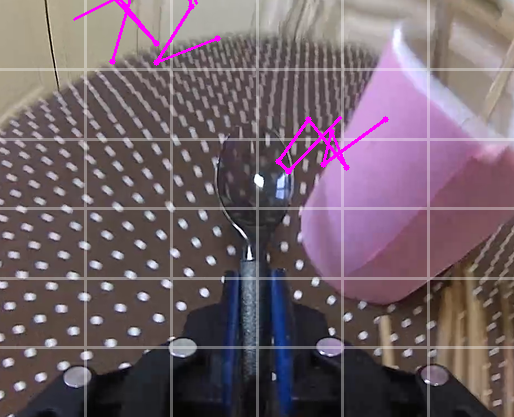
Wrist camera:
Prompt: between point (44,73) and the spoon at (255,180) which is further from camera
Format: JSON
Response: {"result": "point (44,73)"}

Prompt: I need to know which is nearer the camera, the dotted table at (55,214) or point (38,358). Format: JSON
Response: {"result": "point (38,358)"}

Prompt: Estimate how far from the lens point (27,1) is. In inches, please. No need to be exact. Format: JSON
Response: {"result_in": 28}

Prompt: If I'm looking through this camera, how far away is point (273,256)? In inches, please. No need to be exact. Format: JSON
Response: {"result_in": 7}

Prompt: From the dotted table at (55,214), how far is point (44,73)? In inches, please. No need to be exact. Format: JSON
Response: {"result_in": 45}

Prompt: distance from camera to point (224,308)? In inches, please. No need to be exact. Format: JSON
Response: {"result_in": 4}

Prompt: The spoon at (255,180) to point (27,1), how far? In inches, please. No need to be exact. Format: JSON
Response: {"result_in": 42}

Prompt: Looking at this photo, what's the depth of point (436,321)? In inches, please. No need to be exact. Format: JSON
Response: {"result_in": 7}

